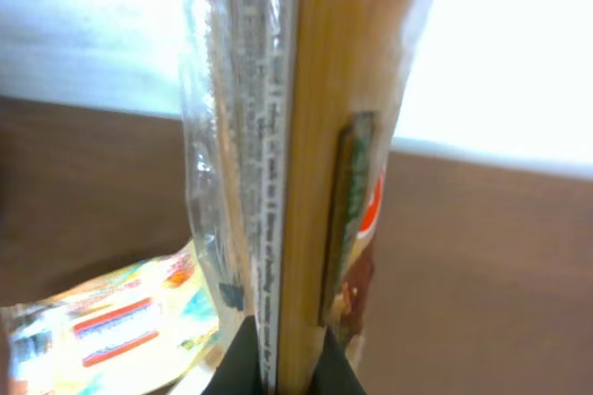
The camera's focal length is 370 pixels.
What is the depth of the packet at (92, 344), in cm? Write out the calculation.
True size: about 18.8 cm
Edge pixels: (9, 373), (212, 303)
Size in the image = sqrt((212 - 9)^2 + (373 - 303)^2) = 215 px
Depth = focal length * true size / size in the image = 370 * 18.8 / 215 = 32.4 cm
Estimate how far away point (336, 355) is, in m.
0.071
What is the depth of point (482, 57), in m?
0.351
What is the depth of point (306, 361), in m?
0.066
